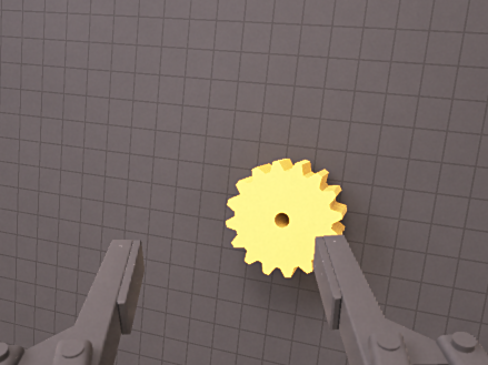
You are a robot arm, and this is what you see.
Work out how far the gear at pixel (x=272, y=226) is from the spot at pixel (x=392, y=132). 6.6 cm
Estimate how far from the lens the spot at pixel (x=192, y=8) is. 24.9 cm
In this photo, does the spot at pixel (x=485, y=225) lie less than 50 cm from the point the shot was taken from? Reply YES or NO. YES
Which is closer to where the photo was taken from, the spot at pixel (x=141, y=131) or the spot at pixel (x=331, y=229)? the spot at pixel (x=331, y=229)
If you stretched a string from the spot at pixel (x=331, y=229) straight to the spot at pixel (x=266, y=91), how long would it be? 7.1 cm
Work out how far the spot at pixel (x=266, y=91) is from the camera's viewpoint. 24.4 cm
